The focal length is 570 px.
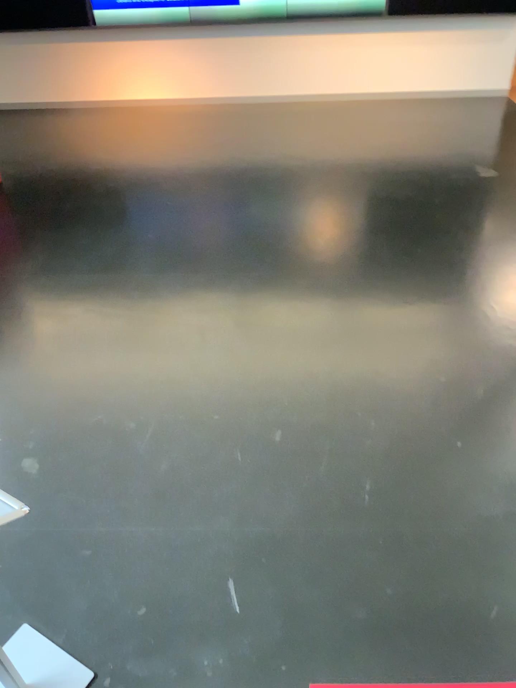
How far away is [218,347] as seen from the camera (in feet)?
10.4

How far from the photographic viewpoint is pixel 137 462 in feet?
8.34

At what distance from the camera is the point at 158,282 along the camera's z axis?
3734mm

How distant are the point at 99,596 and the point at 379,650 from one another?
39.0 inches

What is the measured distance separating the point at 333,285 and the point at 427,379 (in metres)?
0.98

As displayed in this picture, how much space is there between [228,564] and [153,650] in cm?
39

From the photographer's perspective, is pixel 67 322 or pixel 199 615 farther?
pixel 67 322

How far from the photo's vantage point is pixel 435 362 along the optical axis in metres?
3.01

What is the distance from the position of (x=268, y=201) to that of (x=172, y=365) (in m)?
2.11

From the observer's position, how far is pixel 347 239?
4102 mm

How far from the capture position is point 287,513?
7.58 feet

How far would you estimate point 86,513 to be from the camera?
233cm

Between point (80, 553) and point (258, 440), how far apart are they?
0.88 meters

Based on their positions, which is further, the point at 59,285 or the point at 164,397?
the point at 59,285

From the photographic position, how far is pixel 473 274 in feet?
12.1

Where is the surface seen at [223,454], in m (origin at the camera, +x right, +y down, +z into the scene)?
(-0.15, 0.53, 2.57)

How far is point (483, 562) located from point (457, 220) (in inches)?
113

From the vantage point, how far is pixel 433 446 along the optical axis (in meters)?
2.57

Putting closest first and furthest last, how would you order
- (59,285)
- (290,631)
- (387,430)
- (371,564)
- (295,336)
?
1. (290,631)
2. (371,564)
3. (387,430)
4. (295,336)
5. (59,285)

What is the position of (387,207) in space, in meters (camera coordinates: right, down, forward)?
(1.03, -1.03, 4.52)

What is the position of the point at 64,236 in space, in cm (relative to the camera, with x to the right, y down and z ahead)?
(-146, -76, 432)

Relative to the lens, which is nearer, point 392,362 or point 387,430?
point 387,430

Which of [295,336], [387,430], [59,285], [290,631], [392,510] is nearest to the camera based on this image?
[290,631]
